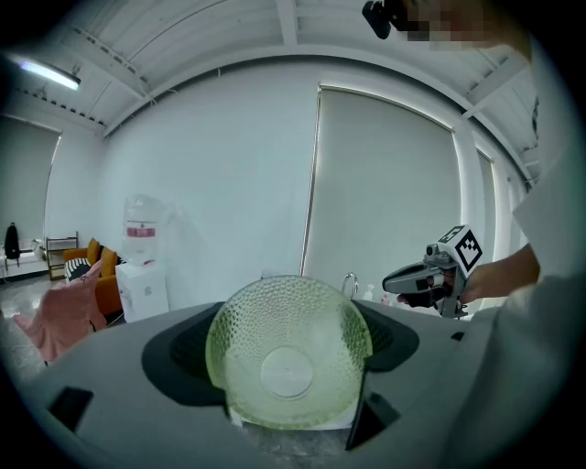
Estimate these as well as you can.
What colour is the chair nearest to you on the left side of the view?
Pink
I need the actual distance from the spot at 239,167 to the bowl seen at 287,321, not the on-screen one. (in metres)
about 0.966 m
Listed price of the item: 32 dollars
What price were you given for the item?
The item's listed price is 32 dollars.
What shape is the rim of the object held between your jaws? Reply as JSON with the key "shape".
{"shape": "round"}
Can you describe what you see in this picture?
A gripper holds a translucent, textured bowl in a bright, white-walled room, with a person on the right holding another device with a black-and-white marker, and chairs and a water dispenser in the background on the left.
